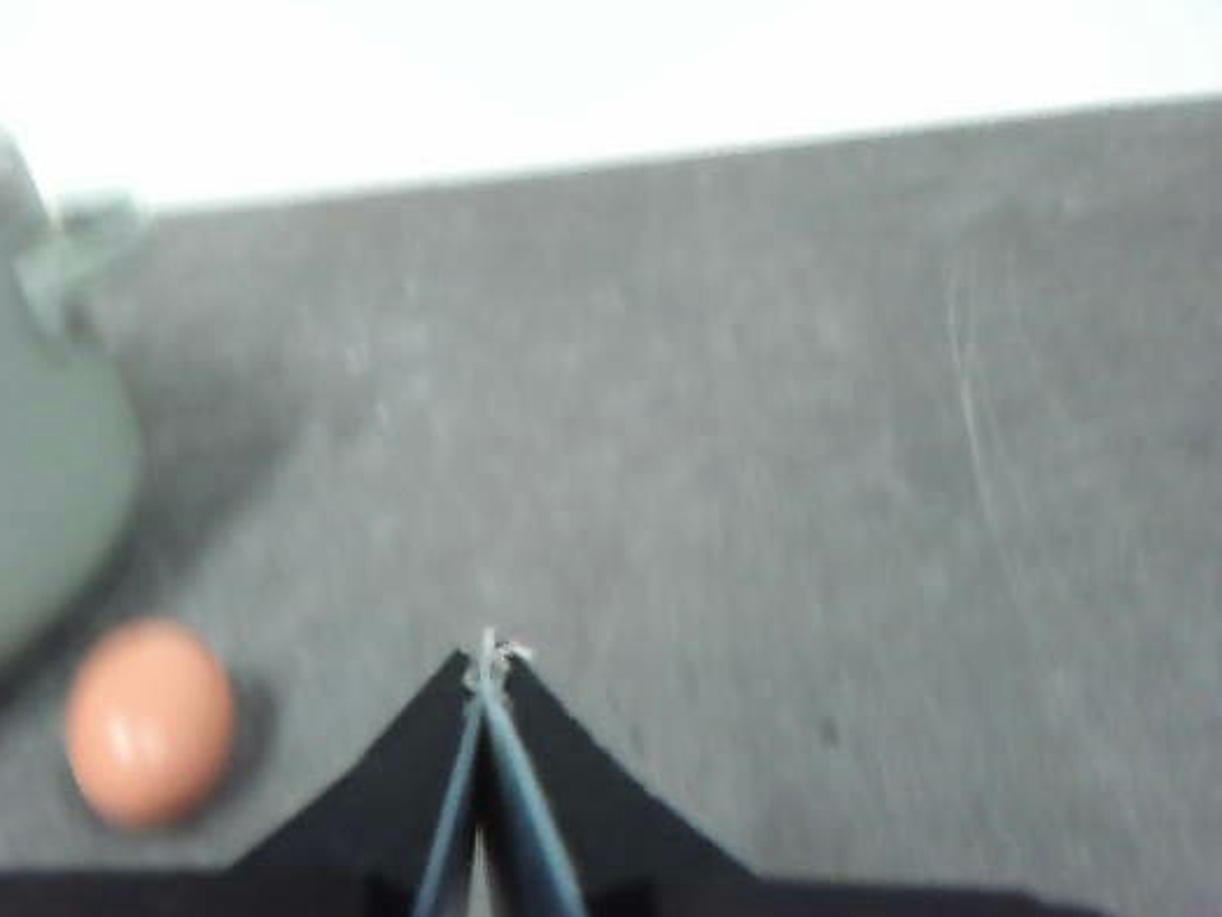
<question>Tell me how wide the egg is.</question>
<answer>roughly 4.4cm</answer>
